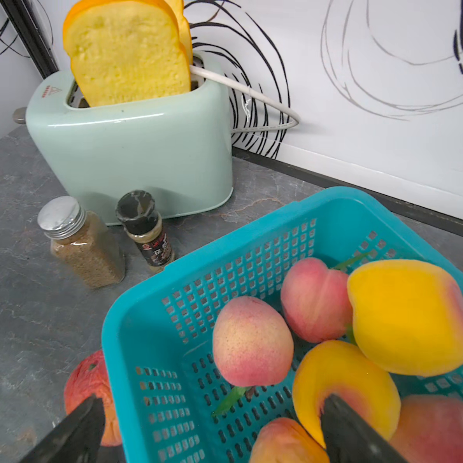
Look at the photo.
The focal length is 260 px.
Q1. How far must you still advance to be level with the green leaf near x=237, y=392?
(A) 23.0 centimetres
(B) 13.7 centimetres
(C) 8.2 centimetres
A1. (C)

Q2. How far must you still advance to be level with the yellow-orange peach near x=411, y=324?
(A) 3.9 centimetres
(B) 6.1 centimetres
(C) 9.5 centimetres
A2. (B)

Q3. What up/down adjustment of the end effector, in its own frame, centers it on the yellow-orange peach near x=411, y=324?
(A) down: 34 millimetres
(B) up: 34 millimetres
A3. (A)

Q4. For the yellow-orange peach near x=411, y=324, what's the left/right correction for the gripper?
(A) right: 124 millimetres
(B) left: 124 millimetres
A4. (A)

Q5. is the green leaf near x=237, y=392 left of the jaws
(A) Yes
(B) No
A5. (B)

